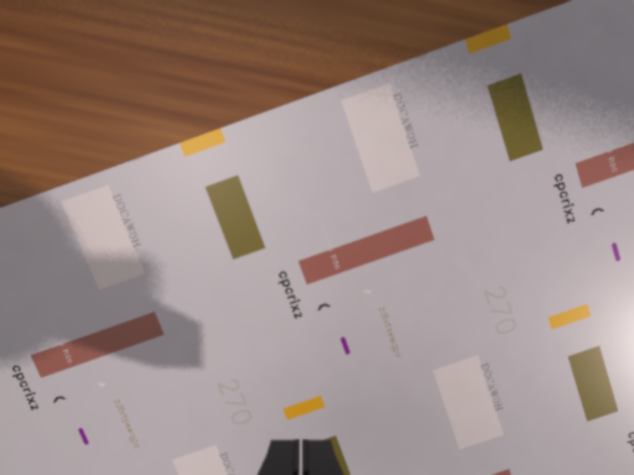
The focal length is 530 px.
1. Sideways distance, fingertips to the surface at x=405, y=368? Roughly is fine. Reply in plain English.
To be in line with the surface at x=405, y=368, the fingertips should slide 4 centimetres right.
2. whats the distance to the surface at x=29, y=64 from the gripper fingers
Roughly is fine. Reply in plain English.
The surface at x=29, y=64 is located 15 centimetres from the end effector's fingertips.
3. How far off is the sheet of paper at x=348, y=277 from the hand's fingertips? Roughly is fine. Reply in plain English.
Measured at the fingertips, my distance to the sheet of paper at x=348, y=277 is 6 centimetres.
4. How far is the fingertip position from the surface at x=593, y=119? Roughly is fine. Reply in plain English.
Distance from the claw tips to the surface at x=593, y=119 is estimated at 14 centimetres.
